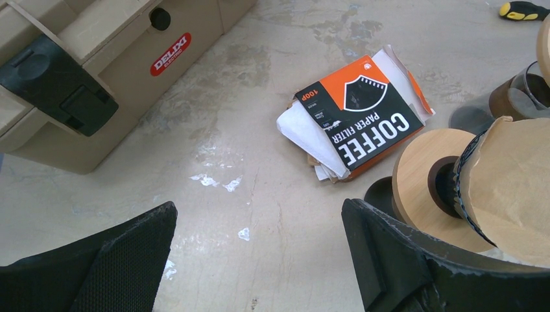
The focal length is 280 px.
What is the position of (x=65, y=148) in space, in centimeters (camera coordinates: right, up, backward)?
(-24.5, 1.1, -31.5)

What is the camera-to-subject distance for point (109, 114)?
30.7 centimetres

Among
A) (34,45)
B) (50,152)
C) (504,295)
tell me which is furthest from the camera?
(50,152)

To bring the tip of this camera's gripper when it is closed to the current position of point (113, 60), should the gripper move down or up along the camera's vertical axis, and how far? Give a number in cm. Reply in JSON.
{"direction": "up", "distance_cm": 12.1}

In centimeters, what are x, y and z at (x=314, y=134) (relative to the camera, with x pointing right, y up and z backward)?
(4.6, 3.1, -36.9)

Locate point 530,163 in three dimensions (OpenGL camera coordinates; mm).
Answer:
(168, -3, -184)

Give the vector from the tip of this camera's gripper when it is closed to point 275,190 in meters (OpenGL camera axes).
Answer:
(0.002, -0.021, -0.248)

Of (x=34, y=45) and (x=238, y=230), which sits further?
(x=238, y=230)

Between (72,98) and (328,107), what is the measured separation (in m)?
0.287

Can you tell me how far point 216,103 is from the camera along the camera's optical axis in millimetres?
431

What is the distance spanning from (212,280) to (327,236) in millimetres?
163

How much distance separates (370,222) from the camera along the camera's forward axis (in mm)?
111

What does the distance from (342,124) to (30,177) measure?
0.439m

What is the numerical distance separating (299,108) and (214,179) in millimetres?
156

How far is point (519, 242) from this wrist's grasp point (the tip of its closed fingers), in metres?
0.164

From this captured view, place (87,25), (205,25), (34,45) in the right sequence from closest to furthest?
(34,45)
(87,25)
(205,25)

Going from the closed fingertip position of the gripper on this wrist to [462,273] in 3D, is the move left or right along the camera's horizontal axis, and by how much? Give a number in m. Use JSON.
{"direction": "right", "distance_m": 0.047}

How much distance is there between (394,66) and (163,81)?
33.8 centimetres

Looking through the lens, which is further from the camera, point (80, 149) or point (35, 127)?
point (80, 149)

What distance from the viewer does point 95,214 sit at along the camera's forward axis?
1.230ft

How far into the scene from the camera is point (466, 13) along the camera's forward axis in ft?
1.668

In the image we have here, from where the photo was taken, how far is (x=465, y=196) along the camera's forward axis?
0.181 m

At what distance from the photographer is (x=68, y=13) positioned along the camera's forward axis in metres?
0.237

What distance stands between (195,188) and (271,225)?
118 mm

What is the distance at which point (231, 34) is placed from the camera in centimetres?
47.0

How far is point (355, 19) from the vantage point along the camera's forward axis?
492 millimetres
